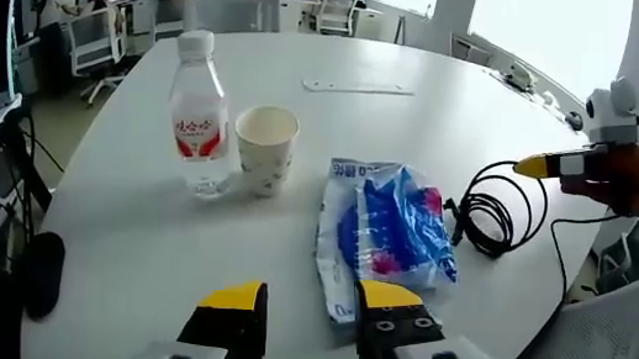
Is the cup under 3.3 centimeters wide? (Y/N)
N
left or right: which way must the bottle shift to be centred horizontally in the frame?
right
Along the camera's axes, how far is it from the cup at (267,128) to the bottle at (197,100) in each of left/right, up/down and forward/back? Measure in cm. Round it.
5 left; 1 up; 9 back
